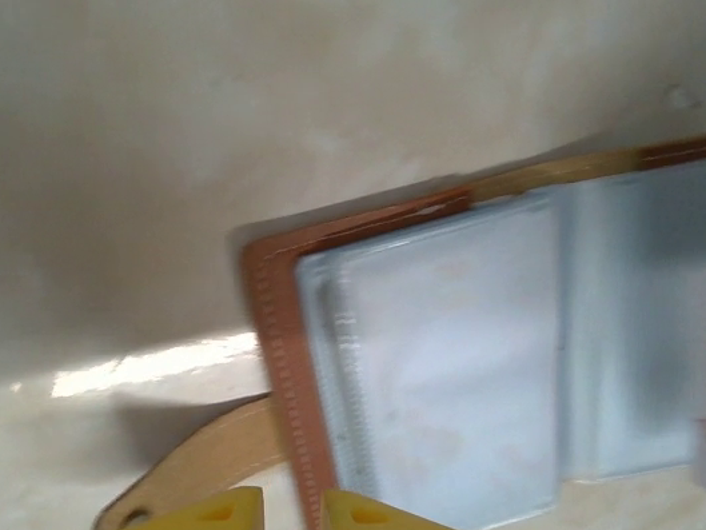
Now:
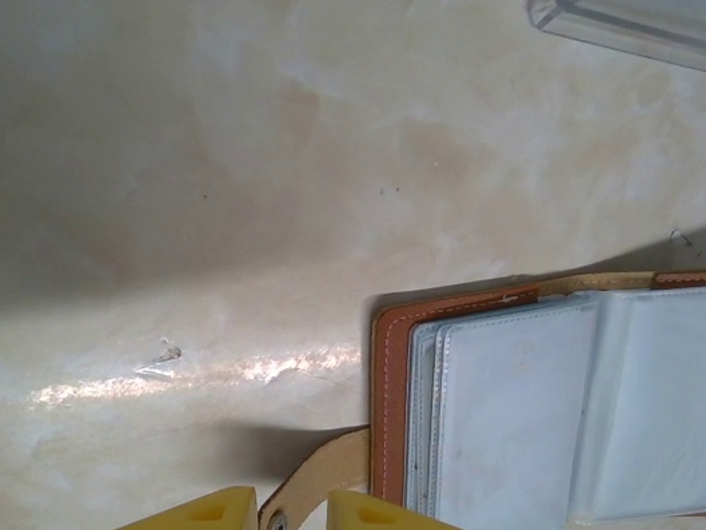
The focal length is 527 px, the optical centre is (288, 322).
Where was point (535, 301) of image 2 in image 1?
[469, 207]
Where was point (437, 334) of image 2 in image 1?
[329, 267]
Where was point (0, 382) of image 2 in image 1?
out of view
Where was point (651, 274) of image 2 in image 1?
[640, 151]
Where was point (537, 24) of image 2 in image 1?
out of view
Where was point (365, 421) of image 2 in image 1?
[265, 388]
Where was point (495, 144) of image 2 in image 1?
out of view
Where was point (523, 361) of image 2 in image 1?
[461, 289]
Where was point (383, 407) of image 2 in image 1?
[281, 369]
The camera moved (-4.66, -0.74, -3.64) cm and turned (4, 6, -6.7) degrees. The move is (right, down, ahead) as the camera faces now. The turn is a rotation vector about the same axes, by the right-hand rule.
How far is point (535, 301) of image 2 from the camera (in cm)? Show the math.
In image 1: (469, 207)
Lens distortion: small
Without the rotation = (469, 207) rotated by (-4, -6, 6.7) degrees = (417, 266)
Parallax in x = 417 - 535 = -118 px
Pixels from centre = 417 - 288 = 129 px
Depth = (focal length · move right - pixels from centre · move ahead) / parallax = (527 · (-4.66) - 129 · (-3.64)) / (-118) = (-2455.82 - (-469.56)) / (-118) = -1986.26 / (-118) = 16.8 cm
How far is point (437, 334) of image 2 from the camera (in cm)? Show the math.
In image 1: (329, 267)
Lens distortion: small
Without the rotation = (329, 267) rotated by (-4, -6, 6.7) degrees = (278, 306)
Parallax in x = 278 - 437 = -159 px
Pixels from centre = 278 - 288 = -10 px
Depth = (focal length · move right - pixels from centre · move ahead) / parallax = (527 · (-4.66) - (-10) · (-3.64)) / (-159) = (-2455.82 - 36.4) / (-159) = -2492.22 / (-159) = 15.7 cm
